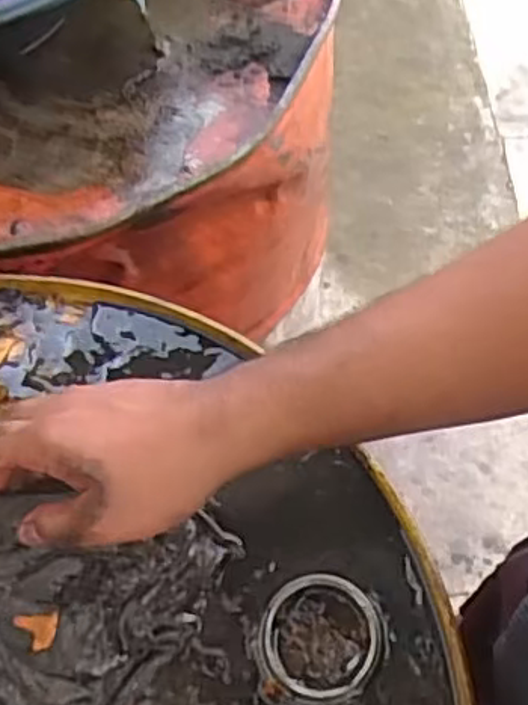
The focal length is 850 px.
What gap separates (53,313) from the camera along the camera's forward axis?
0.58m

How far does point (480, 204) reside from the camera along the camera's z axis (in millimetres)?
1718

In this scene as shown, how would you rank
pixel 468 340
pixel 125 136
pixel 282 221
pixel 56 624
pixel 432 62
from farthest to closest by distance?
pixel 432 62 > pixel 282 221 > pixel 125 136 > pixel 56 624 > pixel 468 340

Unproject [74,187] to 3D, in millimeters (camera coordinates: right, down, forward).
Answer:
(-142, -125, 644)

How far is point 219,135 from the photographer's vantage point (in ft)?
2.16

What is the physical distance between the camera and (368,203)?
1.72 metres

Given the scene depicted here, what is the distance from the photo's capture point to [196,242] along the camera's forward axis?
2.377ft

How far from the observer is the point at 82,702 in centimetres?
47.1

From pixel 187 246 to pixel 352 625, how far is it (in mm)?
355

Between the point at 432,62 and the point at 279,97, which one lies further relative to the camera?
the point at 432,62

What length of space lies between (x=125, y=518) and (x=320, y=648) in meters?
0.15

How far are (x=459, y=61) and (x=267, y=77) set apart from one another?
1.42 meters

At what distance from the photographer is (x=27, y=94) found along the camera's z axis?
2.312ft

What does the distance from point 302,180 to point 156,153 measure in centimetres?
15.0

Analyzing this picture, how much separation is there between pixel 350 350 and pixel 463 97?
5.418ft

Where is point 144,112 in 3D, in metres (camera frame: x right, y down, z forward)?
(-0.096, -0.194, 0.680)

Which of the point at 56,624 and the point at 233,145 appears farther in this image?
the point at 233,145

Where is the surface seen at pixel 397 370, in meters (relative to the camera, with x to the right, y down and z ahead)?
(0.064, 0.008, 0.404)

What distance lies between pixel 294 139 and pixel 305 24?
107 mm

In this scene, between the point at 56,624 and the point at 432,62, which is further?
the point at 432,62

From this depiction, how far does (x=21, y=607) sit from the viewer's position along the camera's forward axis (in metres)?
0.49

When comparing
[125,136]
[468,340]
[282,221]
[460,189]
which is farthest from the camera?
[460,189]

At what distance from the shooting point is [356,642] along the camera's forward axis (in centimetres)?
48.7
